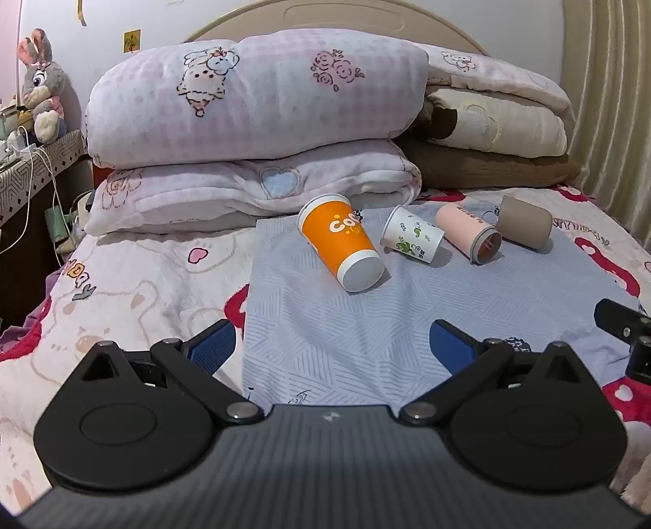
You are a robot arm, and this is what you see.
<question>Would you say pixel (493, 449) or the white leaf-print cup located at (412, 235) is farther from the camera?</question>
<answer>the white leaf-print cup located at (412, 235)</answer>
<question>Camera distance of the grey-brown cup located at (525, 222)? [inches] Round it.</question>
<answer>17 inches</answer>
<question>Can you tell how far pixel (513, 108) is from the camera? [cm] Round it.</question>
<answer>61 centimeters</answer>
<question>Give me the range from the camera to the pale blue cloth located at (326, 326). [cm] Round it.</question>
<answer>34 centimeters</answer>
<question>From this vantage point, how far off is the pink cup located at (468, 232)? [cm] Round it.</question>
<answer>42 centimeters</answer>
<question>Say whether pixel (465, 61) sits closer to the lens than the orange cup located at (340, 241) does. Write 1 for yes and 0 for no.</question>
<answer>0</answer>
